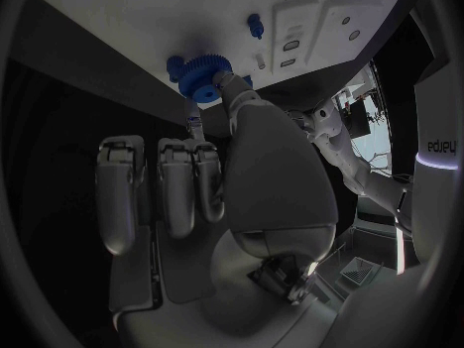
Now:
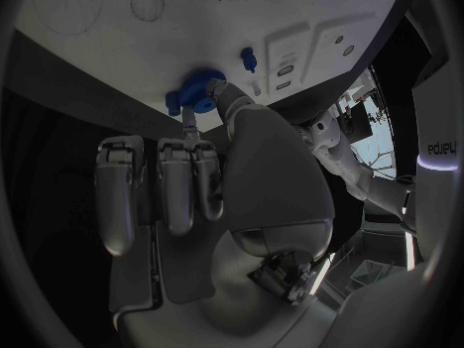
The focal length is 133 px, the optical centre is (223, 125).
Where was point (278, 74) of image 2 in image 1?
[283, 49]
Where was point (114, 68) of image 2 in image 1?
[115, 25]
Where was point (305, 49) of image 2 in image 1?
[312, 24]
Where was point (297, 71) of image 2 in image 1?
[303, 49]
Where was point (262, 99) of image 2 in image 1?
[265, 76]
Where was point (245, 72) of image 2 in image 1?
[251, 40]
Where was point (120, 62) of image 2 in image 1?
[122, 18]
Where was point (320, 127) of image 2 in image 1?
[323, 114]
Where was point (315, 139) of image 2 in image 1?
[317, 126]
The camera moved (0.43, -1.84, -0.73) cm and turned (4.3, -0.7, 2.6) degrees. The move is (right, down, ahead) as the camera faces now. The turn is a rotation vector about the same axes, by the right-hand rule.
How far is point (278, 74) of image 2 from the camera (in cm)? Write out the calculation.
In image 1: (283, 49)
Lens distortion: too large to triangulate
Estimated depth ≈ 17.1 cm
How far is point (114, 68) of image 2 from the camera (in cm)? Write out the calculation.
In image 1: (115, 25)
Lens distortion: too large to triangulate
Estimated depth ≈ 9.7 cm
